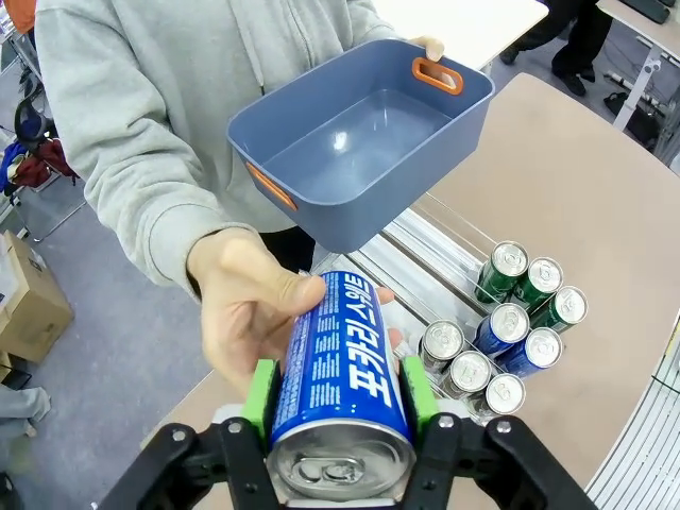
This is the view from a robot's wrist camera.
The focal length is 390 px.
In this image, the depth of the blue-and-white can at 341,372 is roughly 12.0 centimeters.
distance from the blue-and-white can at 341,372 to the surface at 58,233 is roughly 250.6 centimeters
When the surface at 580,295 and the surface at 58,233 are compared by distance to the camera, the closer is the surface at 580,295.
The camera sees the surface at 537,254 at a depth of 61.6 centimeters.
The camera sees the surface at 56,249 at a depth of 185.5 centimeters.
